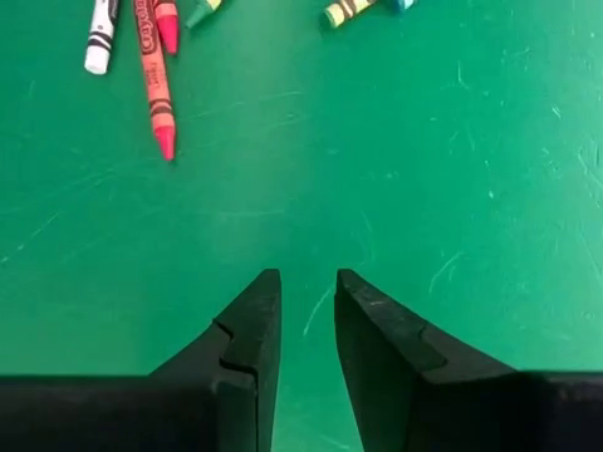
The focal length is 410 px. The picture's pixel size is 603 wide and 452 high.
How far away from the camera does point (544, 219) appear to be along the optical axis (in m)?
0.168

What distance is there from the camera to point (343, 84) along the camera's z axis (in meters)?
0.170

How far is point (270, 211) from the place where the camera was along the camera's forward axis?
0.524ft

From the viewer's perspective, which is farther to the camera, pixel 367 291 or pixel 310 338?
pixel 310 338

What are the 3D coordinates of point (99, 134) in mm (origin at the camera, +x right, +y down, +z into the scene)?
(-82, -37, 159)

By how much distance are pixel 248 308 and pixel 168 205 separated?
0.296ft

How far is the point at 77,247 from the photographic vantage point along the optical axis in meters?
0.152

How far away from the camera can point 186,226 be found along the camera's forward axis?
0.156 metres

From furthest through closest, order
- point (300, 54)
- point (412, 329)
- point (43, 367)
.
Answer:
point (300, 54), point (43, 367), point (412, 329)

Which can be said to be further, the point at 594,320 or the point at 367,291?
the point at 594,320

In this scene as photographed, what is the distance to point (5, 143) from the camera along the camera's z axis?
0.155 metres

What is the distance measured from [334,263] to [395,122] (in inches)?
2.49

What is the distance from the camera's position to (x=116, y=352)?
14.8cm

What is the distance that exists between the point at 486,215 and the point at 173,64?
0.465ft

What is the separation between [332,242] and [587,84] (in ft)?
0.425

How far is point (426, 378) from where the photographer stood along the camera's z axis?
0.190 ft

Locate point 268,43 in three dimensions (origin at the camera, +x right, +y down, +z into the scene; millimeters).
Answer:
(-14, -77, 170)

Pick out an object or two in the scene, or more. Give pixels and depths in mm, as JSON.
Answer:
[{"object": "red crayon", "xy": [155, 87], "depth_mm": 156}]
